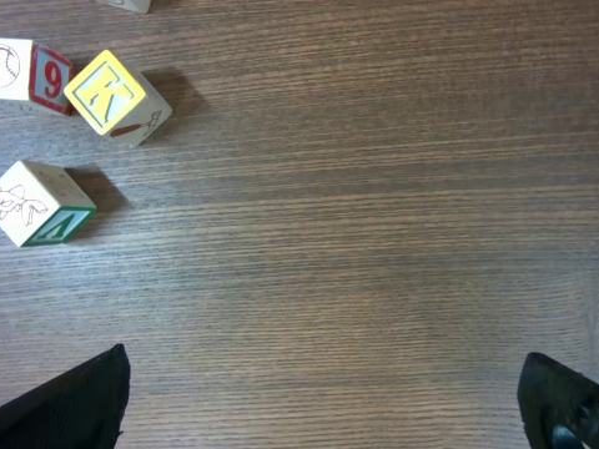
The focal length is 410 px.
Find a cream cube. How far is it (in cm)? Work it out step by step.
Pixel: (19, 72)
Edge pixels: (17, 106), (24, 40)
Size in pixels = √((24 - 17)² + (106 - 40)²) = 66 px
True size ≈ 3.1 cm
Distance = focal length × true size / size in pixels = 410 × 3.1 / 66 = 19.3 cm
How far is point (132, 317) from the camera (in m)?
0.218
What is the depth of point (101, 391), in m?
0.083
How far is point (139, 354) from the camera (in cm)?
21.8
